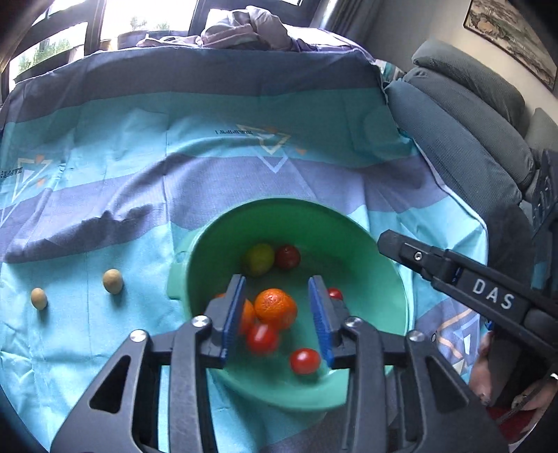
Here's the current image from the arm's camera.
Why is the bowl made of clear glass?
It isn't clear glass; the bowl is green.
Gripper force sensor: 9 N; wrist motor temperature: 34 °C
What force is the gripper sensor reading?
9 N
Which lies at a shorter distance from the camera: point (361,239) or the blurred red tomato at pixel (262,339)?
blurred red tomato at pixel (262,339)
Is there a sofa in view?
Yes, on the right.
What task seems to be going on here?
The gripper seems to be picking up or placing small fruits in a bowl.
